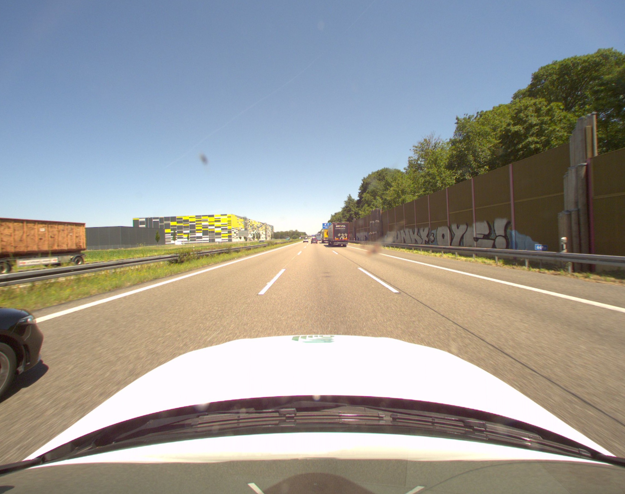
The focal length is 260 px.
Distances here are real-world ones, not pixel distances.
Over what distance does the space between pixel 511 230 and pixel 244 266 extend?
672 inches

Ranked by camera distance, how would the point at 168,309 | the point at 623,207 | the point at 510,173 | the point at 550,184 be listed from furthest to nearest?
the point at 510,173, the point at 550,184, the point at 623,207, the point at 168,309

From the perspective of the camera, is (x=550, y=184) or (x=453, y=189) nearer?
(x=550, y=184)

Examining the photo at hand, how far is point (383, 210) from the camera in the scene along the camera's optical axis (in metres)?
53.9

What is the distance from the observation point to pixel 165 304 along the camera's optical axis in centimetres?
643

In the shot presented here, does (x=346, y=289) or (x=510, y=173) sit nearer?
(x=346, y=289)

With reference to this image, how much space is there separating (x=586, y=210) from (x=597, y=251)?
184cm

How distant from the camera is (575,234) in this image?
11.1 metres

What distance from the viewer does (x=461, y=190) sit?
887 inches

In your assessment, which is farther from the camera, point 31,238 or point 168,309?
point 31,238

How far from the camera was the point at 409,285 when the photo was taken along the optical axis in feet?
26.6

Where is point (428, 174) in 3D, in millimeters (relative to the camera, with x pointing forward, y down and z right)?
(31234, -8570, 13849)

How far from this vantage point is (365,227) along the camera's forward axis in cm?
5726

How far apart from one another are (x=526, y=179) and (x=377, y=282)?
13.7 metres

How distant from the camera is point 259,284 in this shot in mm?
8892

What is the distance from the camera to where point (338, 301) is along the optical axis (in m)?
6.30

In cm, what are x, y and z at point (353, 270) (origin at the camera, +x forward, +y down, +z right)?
(1204, 107, 188)

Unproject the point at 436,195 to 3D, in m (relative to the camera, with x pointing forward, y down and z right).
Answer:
(27.04, -5.30, 12.81)

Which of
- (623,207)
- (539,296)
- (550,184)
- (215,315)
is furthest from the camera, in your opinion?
(550,184)

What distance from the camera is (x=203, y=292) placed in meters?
7.68

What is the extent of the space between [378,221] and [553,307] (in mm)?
44459

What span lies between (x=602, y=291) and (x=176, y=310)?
34.9 ft

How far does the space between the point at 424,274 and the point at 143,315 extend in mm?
9445
